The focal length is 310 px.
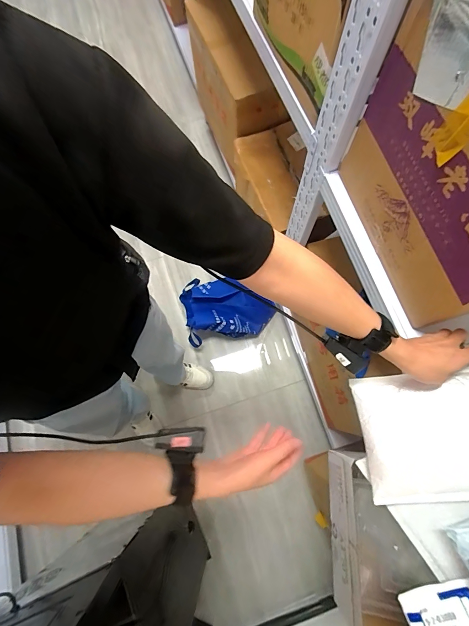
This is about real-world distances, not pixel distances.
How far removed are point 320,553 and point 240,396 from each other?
0.706 meters

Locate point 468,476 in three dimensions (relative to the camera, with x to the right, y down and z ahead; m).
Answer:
(0.354, 0.246, 0.473)

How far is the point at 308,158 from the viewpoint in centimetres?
73.0

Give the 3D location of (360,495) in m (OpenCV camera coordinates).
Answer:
(0.269, 0.390, 0.666)

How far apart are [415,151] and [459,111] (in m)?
0.082

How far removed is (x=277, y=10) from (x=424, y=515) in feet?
3.231

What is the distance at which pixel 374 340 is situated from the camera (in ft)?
1.394

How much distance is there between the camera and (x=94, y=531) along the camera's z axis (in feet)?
3.435

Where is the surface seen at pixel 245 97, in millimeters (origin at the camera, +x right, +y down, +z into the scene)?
(42, -842, 1226)

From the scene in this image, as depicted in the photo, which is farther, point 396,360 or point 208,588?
point 208,588

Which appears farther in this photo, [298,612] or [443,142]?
[298,612]

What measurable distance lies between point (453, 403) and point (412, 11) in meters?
0.544

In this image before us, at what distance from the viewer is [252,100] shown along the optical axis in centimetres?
123.0

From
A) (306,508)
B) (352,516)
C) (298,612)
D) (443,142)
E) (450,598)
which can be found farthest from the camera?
(306,508)

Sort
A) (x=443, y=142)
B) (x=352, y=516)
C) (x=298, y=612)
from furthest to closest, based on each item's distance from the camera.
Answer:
1. (x=298, y=612)
2. (x=352, y=516)
3. (x=443, y=142)

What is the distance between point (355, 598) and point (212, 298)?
3.373ft

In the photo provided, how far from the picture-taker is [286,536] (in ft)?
4.366

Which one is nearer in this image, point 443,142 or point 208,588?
point 443,142

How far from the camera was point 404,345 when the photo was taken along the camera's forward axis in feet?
1.444

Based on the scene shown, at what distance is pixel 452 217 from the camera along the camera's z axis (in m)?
0.404

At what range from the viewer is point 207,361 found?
4.799 ft

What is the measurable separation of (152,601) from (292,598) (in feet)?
2.591

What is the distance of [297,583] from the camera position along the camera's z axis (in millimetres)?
1216
